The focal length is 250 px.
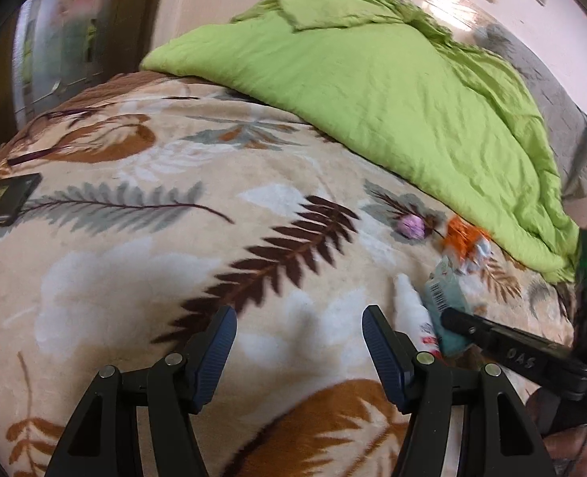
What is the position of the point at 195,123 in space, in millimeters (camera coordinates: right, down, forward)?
(-131, -153, 284)

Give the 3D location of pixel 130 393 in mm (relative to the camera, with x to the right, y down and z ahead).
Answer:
(-57, 52, 57)

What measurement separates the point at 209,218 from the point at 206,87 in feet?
1.154

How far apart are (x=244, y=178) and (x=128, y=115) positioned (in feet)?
0.721

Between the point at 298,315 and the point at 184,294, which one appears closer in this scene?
the point at 184,294

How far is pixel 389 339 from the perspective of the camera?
3.38 inches

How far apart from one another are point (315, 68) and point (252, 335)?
0.422 meters

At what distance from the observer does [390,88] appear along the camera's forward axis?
36.4 cm

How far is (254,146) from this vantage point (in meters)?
0.282

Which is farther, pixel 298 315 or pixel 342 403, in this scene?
pixel 298 315

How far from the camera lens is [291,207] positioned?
220 millimetres

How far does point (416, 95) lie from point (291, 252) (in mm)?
418

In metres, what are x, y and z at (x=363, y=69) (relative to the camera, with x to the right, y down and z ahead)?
(0.123, -0.309, 0.356)

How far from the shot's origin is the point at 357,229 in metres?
0.241

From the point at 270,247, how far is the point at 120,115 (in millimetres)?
299

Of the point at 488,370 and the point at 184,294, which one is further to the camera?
the point at 184,294

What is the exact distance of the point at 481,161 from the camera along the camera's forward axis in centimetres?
39.2

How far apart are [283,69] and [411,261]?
0.366m

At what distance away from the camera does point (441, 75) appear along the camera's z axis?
0.389 meters

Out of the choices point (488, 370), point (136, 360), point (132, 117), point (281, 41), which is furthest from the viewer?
point (281, 41)

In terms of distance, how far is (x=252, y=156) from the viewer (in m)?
0.228

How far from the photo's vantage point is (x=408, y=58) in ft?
1.203

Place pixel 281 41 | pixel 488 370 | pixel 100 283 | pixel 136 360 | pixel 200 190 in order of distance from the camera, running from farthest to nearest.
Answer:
pixel 281 41
pixel 200 190
pixel 100 283
pixel 136 360
pixel 488 370
